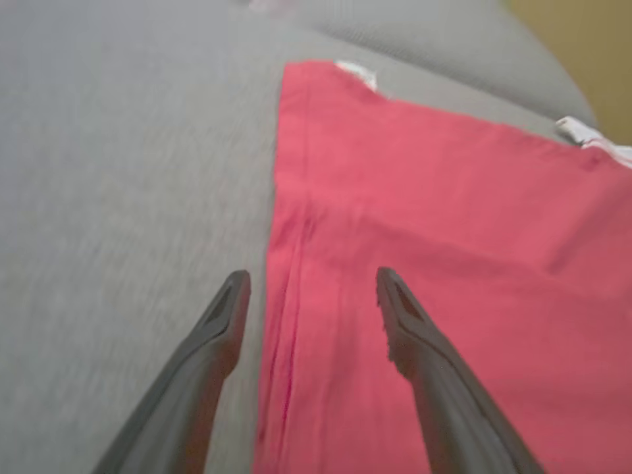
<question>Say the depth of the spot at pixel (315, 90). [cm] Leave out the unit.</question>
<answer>22.1</answer>
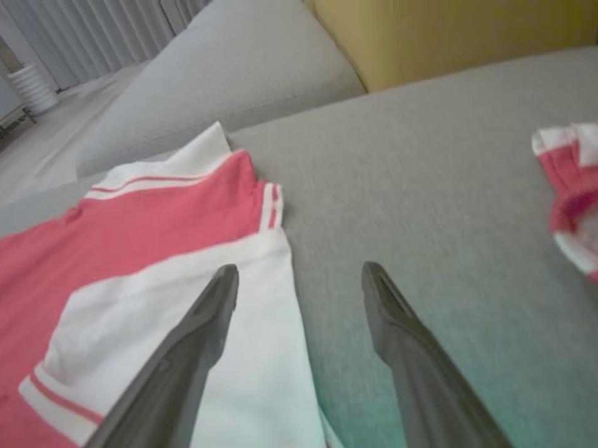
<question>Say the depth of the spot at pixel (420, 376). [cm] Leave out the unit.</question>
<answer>6.6</answer>
